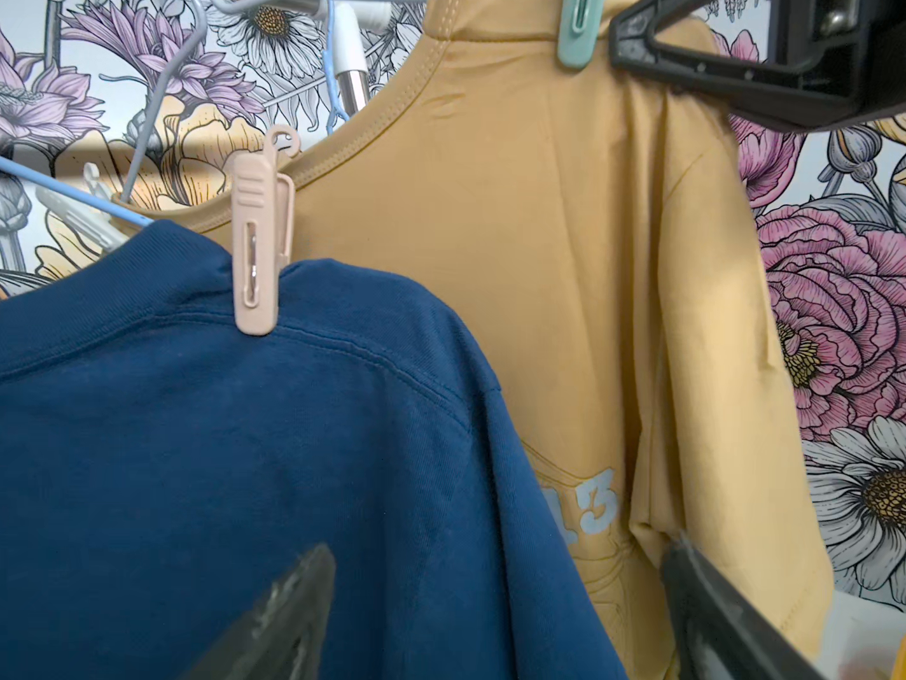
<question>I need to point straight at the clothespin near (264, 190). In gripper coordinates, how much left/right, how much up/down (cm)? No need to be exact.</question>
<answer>left by 8; up by 6</answer>
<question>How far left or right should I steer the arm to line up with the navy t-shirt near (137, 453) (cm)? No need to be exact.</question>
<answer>left by 14</answer>
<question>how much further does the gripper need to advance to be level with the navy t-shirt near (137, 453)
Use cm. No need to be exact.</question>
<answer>6</answer>
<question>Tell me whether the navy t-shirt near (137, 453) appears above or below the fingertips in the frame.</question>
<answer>above</answer>
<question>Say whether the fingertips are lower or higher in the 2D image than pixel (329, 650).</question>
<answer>higher</answer>
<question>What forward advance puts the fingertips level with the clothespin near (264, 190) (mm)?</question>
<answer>87</answer>
